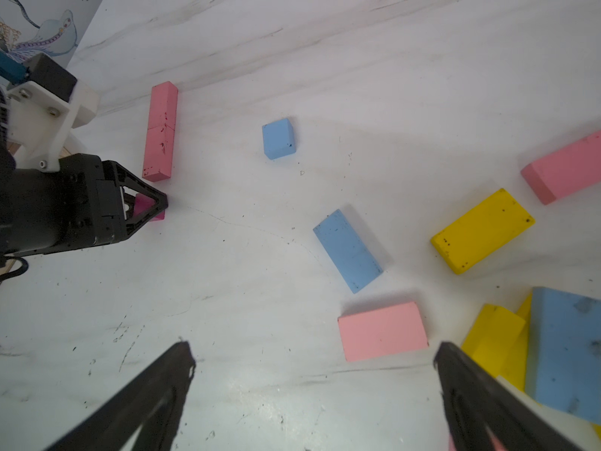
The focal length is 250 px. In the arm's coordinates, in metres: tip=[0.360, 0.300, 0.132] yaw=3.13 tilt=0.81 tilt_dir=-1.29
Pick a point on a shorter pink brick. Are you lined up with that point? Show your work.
Shorter pink brick: at (382, 331)
Spot straight below the gripper: (352, 330)
Gap right in the image ≈ 0.022 m
Gap up in the image ≈ 0.000 m
Image right, in the arm's axes = (cos(yaw), sin(yaw)) = (cos(3.13), sin(3.13)) = (-1.000, 0.012)
Image up, in the arm's axes = (-sin(yaw), cos(yaw)) = (-0.012, -1.000)
Move = gap right · image right + gap up · image up = 0.022 · (-1.000, 0.012) + 0.000 · (-0.012, -1.000) = (-0.022, 0.000) m
Goal = tip + move = (0.360, 0.300) + (-0.022, 0.000) = (0.338, 0.300) m
Length of the move = √((-0.022)² + 0.000²) = 0.022 m
Lined up (within 0.02 m)? 0.022 ≥ 0.02, so no
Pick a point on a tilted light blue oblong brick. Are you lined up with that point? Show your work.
Tilted light blue oblong brick: at (566, 351)
Spot straight below the gripper: (352, 330)
Gap right in the image ≈ 0.122 m
Gap up in the image ≈ -0.005 m
Image right, in the arm's axes = (cos(yaw), sin(yaw)) = (cos(3.13), sin(3.13)) = (-1.000, 0.012)
Image up, in the arm's axes = (-sin(yaw), cos(yaw)) = (-0.012, -1.000)
Move = gap right · image right + gap up · image up = 0.122 · (-1.000, 0.012) + (-0.005) · (-0.012, -1.000) = (-0.122, 0.006) m
Goal = tip + move = (0.360, 0.300) + (-0.122, 0.006) = (0.238, 0.306) m
Length of the move = √((-0.122)² + 0.006²) = 0.122 m
Lined up (within 0.02 m)? 0.122 ≥ 0.02, so no
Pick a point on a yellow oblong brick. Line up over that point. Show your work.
Yellow oblong brick: at (482, 230)
Spot straight below the gripper: (352, 330)
Gap right in the image ≈ 0.096 m
Gap up in the image ≈ 0.065 m
Image right, in the arm's axes = (cos(yaw), sin(yaw)) = (cos(3.13), sin(3.13)) = (-1.000, 0.012)
Image up, in the arm's axes = (-sin(yaw), cos(yaw)) = (-0.012, -1.000)
Move = gap right · image right + gap up · image up = 0.096 · (-1.000, 0.012) + 0.065 · (-0.012, -1.000) = (-0.097, -0.064) m
Goal = tip + move = (0.360, 0.300) + (-0.097, -0.064) = (0.263, 0.236) m
Length of the move = √((-0.097)² + (-0.064)²) = 0.116 m
Lined up already (within 0.02 m)? 0.116 ≥ 0.02, so no
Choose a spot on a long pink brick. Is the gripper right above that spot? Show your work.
Long pink brick: at (585, 162)
Spot straight below the gripper: (352, 330)
Gap right in the image ≈ 0.165 m
Gap up in the image ≈ 0.106 m
Image right, in the arm's axes = (cos(yaw), sin(yaw)) = (cos(3.13), sin(3.13)) = (-1.000, 0.012)
Image up, in the arm's axes = (-sin(yaw), cos(yaw)) = (-0.012, -1.000)
Move = gap right · image right + gap up · image up = 0.165 · (-1.000, 0.012) + 0.106 · (-0.012, -1.000) = (-0.166, -0.104) m
Goal = tip + move = (0.360, 0.300) + (-0.166, -0.104) = (0.194, 0.196) m
Length of the move = √((-0.166)² + (-0.104)²) = 0.196 m
Lined up (within 0.02 m)? 0.196 ≥ 0.02, so no
